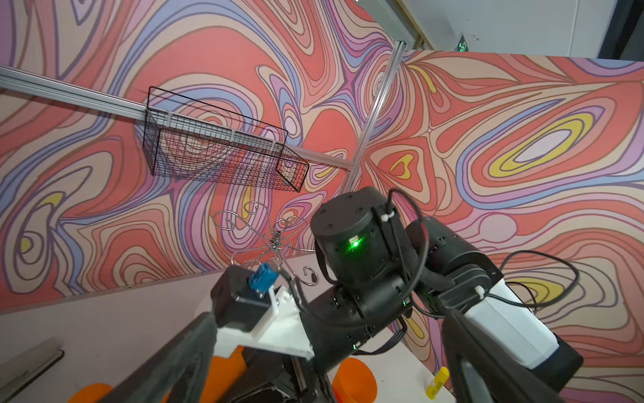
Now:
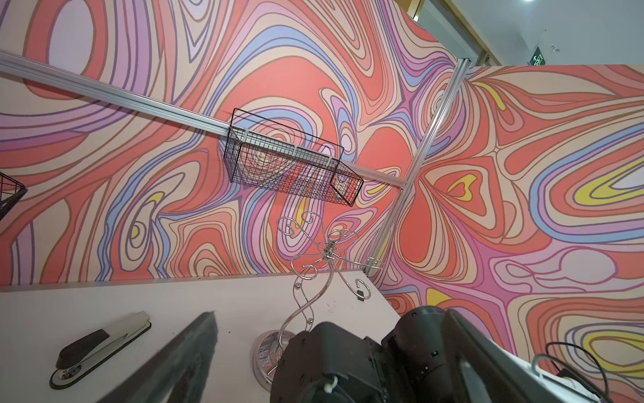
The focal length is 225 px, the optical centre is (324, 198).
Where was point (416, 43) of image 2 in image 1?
[355, 22]
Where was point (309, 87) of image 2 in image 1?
[244, 64]
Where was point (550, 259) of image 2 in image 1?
[472, 225]
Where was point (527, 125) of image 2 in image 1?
[453, 107]
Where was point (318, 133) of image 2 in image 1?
[259, 116]
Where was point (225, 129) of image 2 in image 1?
[142, 112]
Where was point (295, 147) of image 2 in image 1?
[232, 132]
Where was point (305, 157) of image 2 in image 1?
[245, 142]
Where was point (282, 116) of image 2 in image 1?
[215, 97]
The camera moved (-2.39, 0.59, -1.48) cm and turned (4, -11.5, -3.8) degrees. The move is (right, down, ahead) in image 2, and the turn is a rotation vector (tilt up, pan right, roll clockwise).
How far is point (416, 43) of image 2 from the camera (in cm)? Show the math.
Same point in image 1: (355, 22)
Lens distortion: small, but non-square pixels can throw off triangulation
Depth by eye ≈ 79.4 cm
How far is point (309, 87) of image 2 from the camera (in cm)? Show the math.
Same point in image 1: (244, 64)
Lens distortion: small, but non-square pixels can throw off triangulation
Depth by eye ≈ 68.6 cm
